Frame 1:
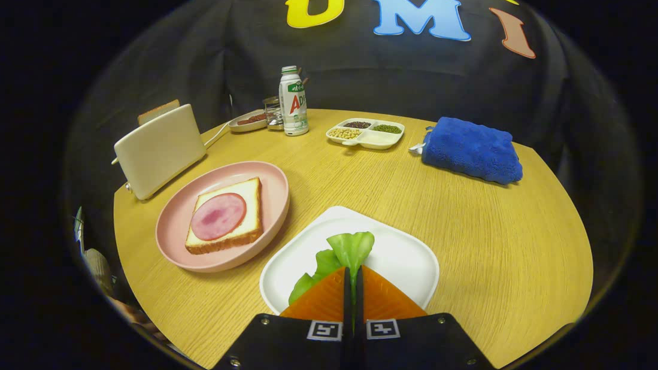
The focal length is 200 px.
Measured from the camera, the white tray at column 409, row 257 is sixteen centimetres away.
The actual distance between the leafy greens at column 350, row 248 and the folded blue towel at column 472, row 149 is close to twenty-eight centimetres.
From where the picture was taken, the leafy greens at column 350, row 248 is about fifteen centimetres away.
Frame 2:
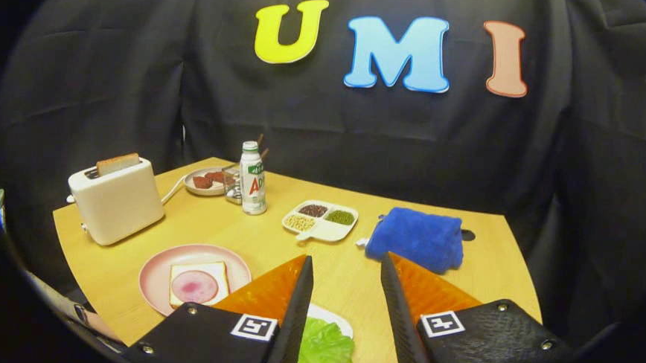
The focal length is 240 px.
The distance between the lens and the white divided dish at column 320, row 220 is fifty-seven centimetres.
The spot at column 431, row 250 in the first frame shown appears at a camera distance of seventeen centimetres.
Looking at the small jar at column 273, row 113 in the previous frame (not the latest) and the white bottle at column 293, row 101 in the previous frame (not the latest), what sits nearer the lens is the white bottle.
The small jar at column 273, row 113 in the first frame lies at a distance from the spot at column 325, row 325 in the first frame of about fifty-six centimetres.
